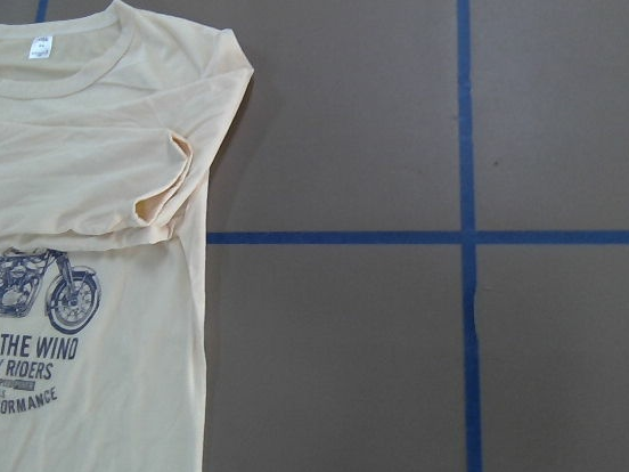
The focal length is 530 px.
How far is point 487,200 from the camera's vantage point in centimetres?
38.5

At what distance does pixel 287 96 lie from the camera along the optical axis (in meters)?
0.440

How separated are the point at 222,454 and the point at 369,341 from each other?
131 millimetres

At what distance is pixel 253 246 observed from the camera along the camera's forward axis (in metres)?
0.408

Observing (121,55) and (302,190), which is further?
(121,55)

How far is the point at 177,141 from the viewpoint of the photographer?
0.430 meters

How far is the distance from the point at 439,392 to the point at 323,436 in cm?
8.4

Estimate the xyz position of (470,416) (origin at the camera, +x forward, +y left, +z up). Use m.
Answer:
(0.347, -0.102, -0.119)

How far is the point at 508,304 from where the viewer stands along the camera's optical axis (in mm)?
362

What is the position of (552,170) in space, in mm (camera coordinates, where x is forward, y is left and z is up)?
(383, -171, 47)

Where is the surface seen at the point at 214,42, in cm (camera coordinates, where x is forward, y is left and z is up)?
(46.4, 8.8, 17.0)

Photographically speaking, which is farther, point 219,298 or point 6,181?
point 6,181

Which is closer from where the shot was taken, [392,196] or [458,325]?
[458,325]

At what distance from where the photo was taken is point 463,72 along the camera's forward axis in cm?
41.7

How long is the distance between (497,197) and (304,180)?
144 millimetres

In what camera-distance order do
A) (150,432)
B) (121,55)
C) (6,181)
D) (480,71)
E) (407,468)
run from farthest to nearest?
(121,55)
(6,181)
(480,71)
(150,432)
(407,468)

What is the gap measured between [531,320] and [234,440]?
0.221m

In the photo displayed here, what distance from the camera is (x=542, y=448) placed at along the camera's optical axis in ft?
1.095

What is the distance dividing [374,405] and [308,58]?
28.3cm

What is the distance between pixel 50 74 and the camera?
49.3 cm

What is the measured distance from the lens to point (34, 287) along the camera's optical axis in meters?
0.427

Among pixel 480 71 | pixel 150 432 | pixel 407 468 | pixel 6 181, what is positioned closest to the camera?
pixel 407 468

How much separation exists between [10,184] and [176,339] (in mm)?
209
